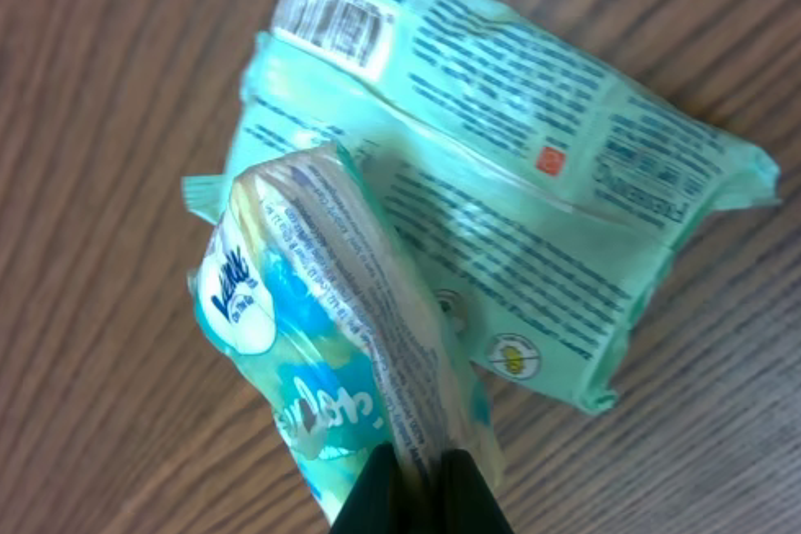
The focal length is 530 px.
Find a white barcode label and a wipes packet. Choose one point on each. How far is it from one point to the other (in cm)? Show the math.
White barcode label: at (337, 23), depth ~ 11.9 cm
Wipes packet: at (548, 178), depth ~ 11.1 cm
Offset across the image ~ 5.8 cm
Depth offset = 11.9 - 11.1 = 0.8 cm
Total distance = sqrt(offset across the image**2 + depth offset**2) = sqrt(5.8**2 + 0.8**2) = 5.9 cm
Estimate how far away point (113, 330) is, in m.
0.181
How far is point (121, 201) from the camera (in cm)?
16.5
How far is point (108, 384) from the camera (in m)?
0.189
